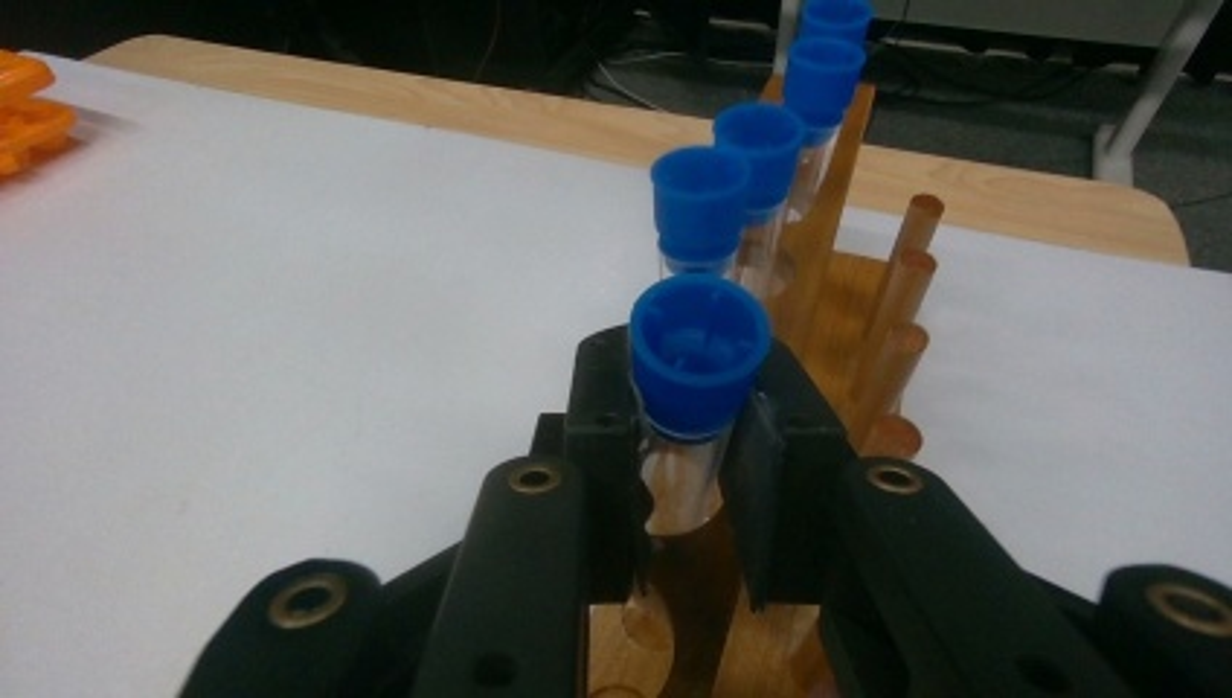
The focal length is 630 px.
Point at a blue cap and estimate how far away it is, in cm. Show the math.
Position in the image: (698, 327)
Opposite edges: (700, 274), (700, 440)
Apparent size = 440 − 274 = 166 px
Physical size ≈ 2.1 cm
Distance from the camera = focal length × physical size / apparent size = 630 × 2.1 / 166 = 8.0 cm
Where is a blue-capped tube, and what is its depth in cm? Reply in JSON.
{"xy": [759, 129], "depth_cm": 9.8}
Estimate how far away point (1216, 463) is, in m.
0.199
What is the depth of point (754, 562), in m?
0.081
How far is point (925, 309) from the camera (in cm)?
25.4
